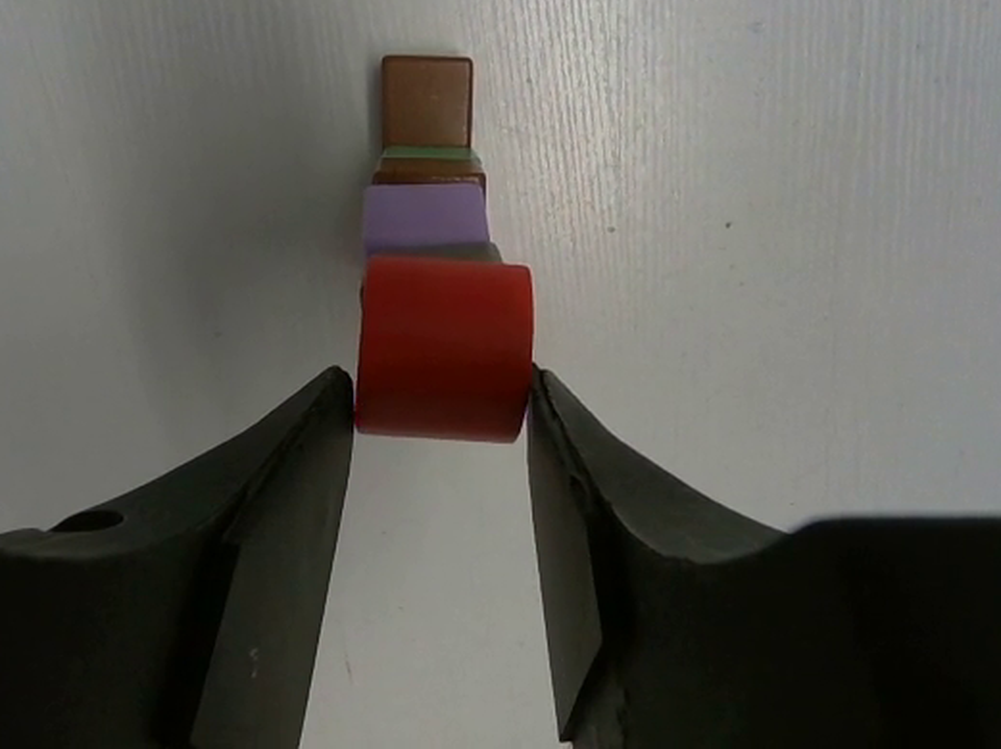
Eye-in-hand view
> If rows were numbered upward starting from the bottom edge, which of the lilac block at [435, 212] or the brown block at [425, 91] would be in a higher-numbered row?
The brown block
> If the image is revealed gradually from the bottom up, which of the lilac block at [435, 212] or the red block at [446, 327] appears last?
The lilac block
